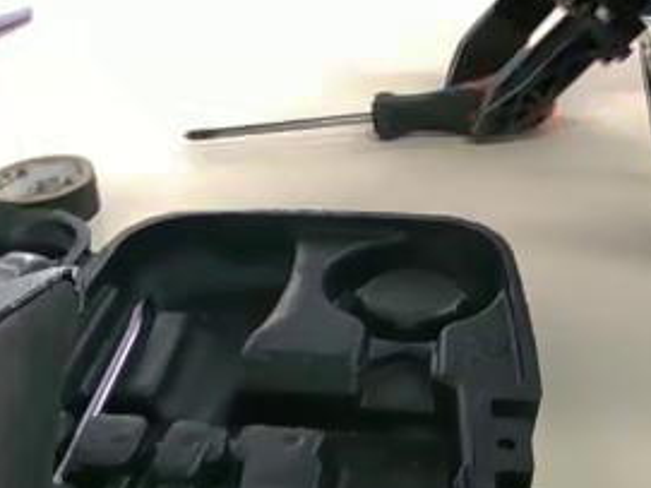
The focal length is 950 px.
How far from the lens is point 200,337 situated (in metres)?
0.297

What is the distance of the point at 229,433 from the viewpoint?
0.263m

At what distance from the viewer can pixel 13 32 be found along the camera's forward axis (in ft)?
2.237

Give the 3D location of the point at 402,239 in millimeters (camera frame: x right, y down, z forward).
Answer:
(26, -1, 329)

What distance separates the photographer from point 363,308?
0.993ft

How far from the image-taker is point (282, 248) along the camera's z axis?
0.337 metres

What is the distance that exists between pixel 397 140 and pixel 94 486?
26.7cm

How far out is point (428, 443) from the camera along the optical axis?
0.850 ft

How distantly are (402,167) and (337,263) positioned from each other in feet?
0.400

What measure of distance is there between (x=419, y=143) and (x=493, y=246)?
154mm

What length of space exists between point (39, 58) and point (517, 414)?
0.479 meters

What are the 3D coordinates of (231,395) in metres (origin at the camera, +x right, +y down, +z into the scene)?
(-0.026, 0.043, 0.267)

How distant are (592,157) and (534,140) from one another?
0.032 m

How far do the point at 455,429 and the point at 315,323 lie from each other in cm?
5.9

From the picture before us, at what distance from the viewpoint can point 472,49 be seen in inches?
19.05

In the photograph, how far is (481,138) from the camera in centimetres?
45.4

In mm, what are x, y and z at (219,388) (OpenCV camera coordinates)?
(-30, 41, 270)

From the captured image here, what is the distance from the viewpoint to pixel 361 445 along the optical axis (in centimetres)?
26.0
